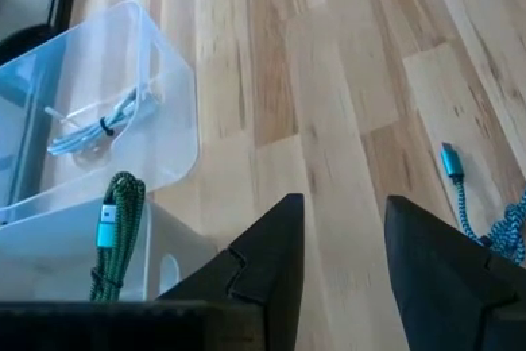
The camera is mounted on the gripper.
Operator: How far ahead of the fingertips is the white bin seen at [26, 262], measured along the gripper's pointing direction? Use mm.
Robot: 187 mm
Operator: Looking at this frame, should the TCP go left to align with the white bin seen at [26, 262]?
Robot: yes
